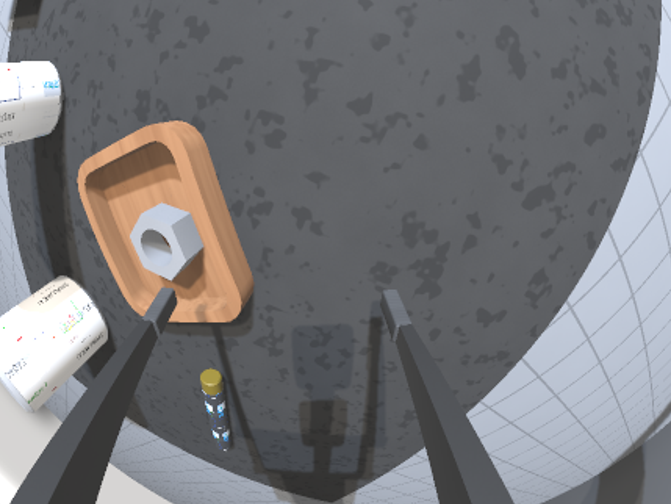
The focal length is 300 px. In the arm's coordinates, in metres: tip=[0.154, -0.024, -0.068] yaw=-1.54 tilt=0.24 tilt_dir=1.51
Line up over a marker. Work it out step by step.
Marker: pixel (216, 407)
Where the gripper would land: (295, 263)
Error right in the picture: about -0.060 m
Error up in the picture: about -0.132 m
Picture right, in the arm's axes = (cos(yaw), sin(yaw)) = (cos(-1.54), sin(-1.54)) = (0.031, -1.000)
Picture up, in the arm's axes = (-sin(yaw), cos(yaw)) = (1.000, 0.031)
Move = error right * picture right + error up * picture up = -0.060 * (0.031, -1.000) + (-0.132) * (1.000, 0.031) = (-0.134, 0.056) m
Goal = tip + move = (0.154, -0.024) + (-0.134, 0.056) = (0.020, 0.032) m
Distance to move = sqrt((-0.134)^2 + 0.056^2) = 0.145 m
Lined up already (within 0.02 m)? 0.145 >= 0.02, so no
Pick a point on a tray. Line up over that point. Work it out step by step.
Tray: pixel (158, 185)
Where the gripper would land: (295, 263)
Error right in the picture: about -0.072 m
Error up in the picture: about 0.035 m
Picture right, in the arm's axes = (cos(yaw), sin(yaw)) = (cos(-1.54), sin(-1.54)) = (0.031, -1.000)
Picture up, in the arm's axes = (-sin(yaw), cos(yaw)) = (1.000, 0.031)
Move = error right * picture right + error up * picture up = -0.072 * (0.031, -1.000) + 0.035 * (1.000, 0.031) = (0.033, 0.073) m
Goal = tip + move = (0.154, -0.024) + (0.033, 0.073) = (0.187, 0.049) m
Distance to move = sqrt(0.033^2 + 0.073^2) = 0.080 m
Lined up already (within 0.02 m)? 0.080 >= 0.02, so no
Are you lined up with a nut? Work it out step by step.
Nut: pixel (155, 244)
Where the gripper would land: (295, 263)
Error right in the picture: about -0.075 m
Error up in the picture: about 0.004 m
Picture right, in the arm's axes = (cos(yaw), sin(yaw)) = (cos(-1.54), sin(-1.54)) = (0.031, -1.000)
Picture up, in the arm's axes = (-sin(yaw), cos(yaw)) = (1.000, 0.031)
Move = error right * picture right + error up * picture up = -0.075 * (0.031, -1.000) + 0.004 * (1.000, 0.031) = (0.002, 0.075) m
Goal = tip + move = (0.154, -0.024) + (0.002, 0.075) = (0.156, 0.051) m
Distance to move = sqrt(0.002^2 + 0.075^2) = 0.075 m
Lined up (within 0.02 m)? 0.075 >= 0.02, so no
